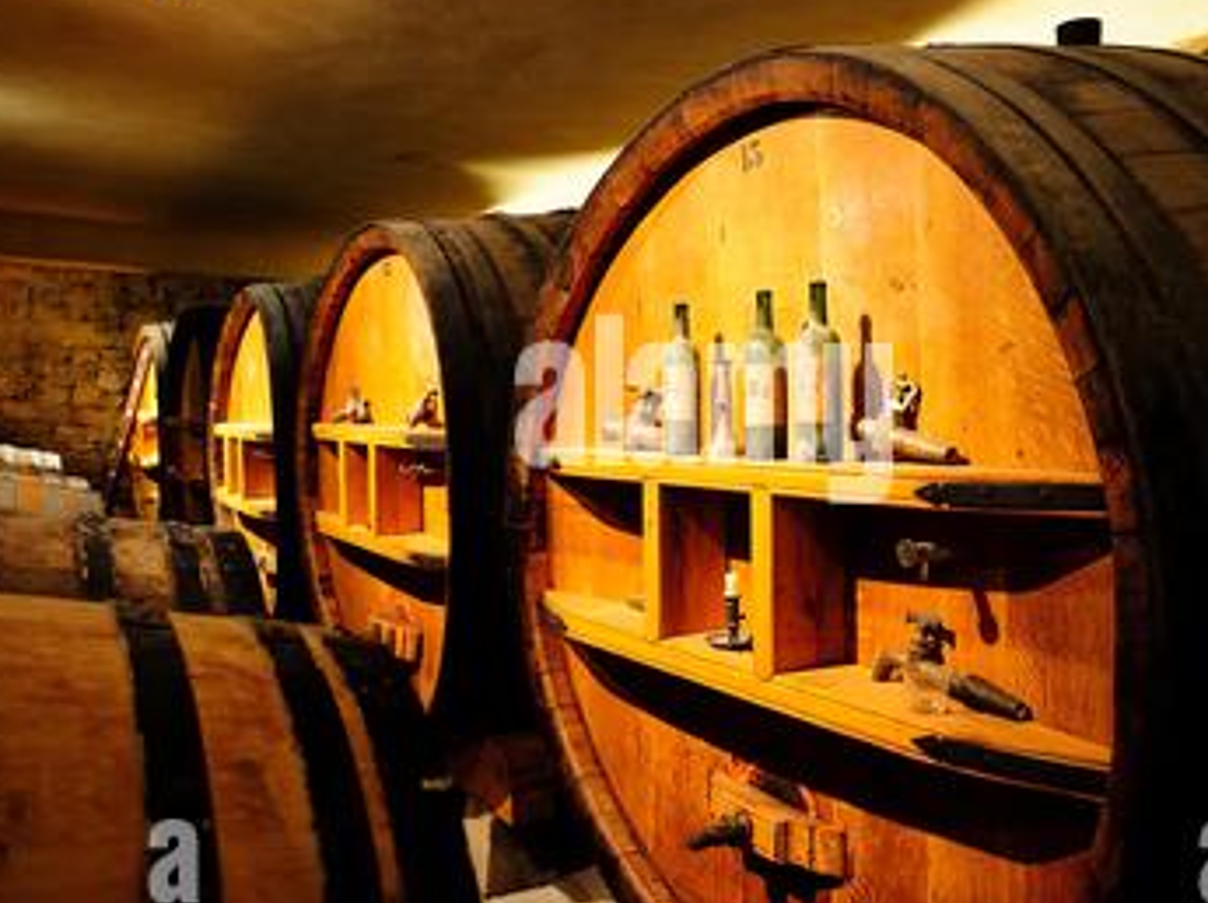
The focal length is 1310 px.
I need to know which is nearer the camera, the large wooden wine barrel at [418, 449] or the clear glass bottle at [817, 386]. Answer: In this photo, of the large wooden wine barrel at [418, 449] and the clear glass bottle at [817, 386], the one closer to the camera is the clear glass bottle.
Depth-wise, which is further back, the point at [484, 757] or the glass wine bottle at [681, 386]? Answer: Out of the point at [484, 757] and the glass wine bottle at [681, 386], the one further from the camera is the point at [484, 757].
Depth-wise, the point at [1150, 204] or the point at [908, 855]: which comes first? Answer: Comparing how far the point at [1150, 204] and the point at [908, 855] are from the camera, the nearer is the point at [1150, 204].
How far is the shelf inside barrel at [845, 701] from where the picture was taken? Use meters. Answer: Looking through the camera, the shelf inside barrel at [845, 701] is about 2.10 m away.
Range to the point at [877, 845]? Use meters. Answer: The estimated depth of the point at [877, 845] from the camera is 2.29 m.
Judging from the image, how far is the glass wine bottle at [681, 386] from the clear glass bottle at [817, 386]? Use meters. Answer: The glass wine bottle at [681, 386] and the clear glass bottle at [817, 386] are 0.42 m apart.
